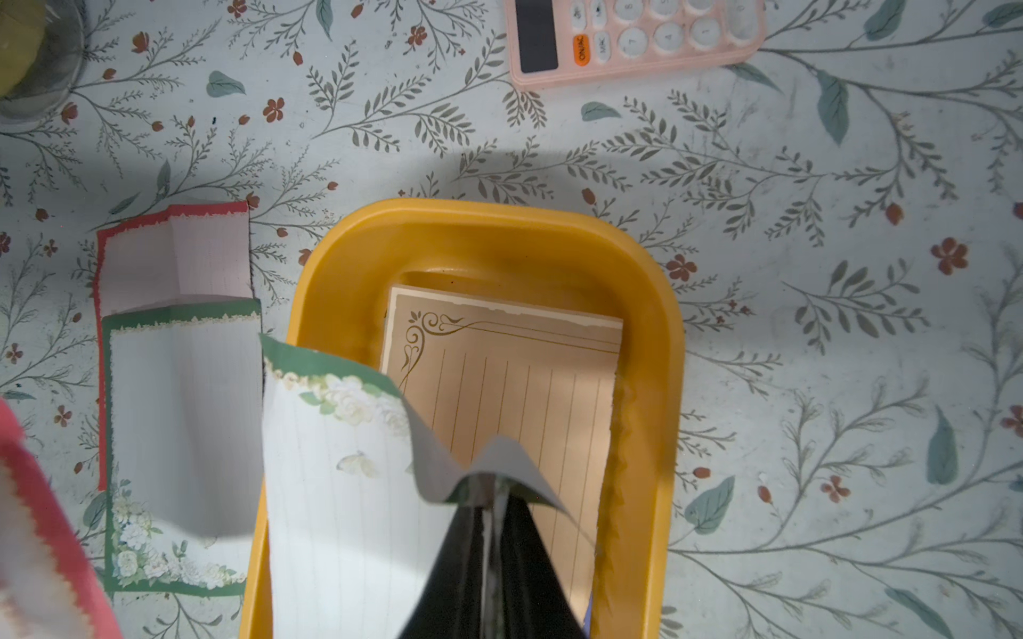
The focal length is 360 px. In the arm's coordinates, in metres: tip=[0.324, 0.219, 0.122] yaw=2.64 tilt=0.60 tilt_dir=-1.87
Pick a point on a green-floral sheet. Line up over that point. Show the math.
Green-floral sheet: pixel (332, 498)
Going straight down, the gripper lands at: (499, 519)
Error right in the picture ~ -0.054 m
Error up in the picture ~ -0.001 m
Picture right, in the arm's axes = (cos(yaw), sin(yaw)) = (cos(2.64), sin(2.64)) = (-0.877, 0.481)
Picture up, in the arm's axes = (-sin(yaw), cos(yaw)) = (-0.481, -0.877)
Move = error right * picture right + error up * picture up = -0.054 * (-0.877, 0.481) + (-0.001) * (-0.481, -0.877) = (0.048, -0.025) m
Target = tip + move = (0.324, 0.219) + (0.048, -0.025) = (0.372, 0.194) m
Length of the move = sqrt(0.048**2 + (-0.025)**2) = 0.054 m
Lined up to begin with (within 0.02 m)? 0.054 >= 0.02, so no
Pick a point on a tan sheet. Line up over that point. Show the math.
Tan sheet: pixel (532, 387)
Going straight down, the gripper lands at: (499, 519)
Error right in the picture ~ 0.004 m
Error up in the picture ~ 0.025 m
Picture right, in the arm's axes = (cos(yaw), sin(yaw)) = (cos(2.64), sin(2.64)) = (-0.877, 0.481)
Picture up, in the arm's axes = (-sin(yaw), cos(yaw)) = (-0.481, -0.877)
Move = error right * picture right + error up * picture up = 0.004 * (-0.877, 0.481) + 0.025 * (-0.481, -0.877) = (-0.016, -0.020) m
Target = tip + move = (0.324, 0.219) + (-0.016, -0.020) = (0.308, 0.199) m
Length of the move = sqrt((-0.016)**2 + (-0.020)**2) = 0.026 m
Lined up to begin with (within 0.02 m)? 0.026 >= 0.02, so no
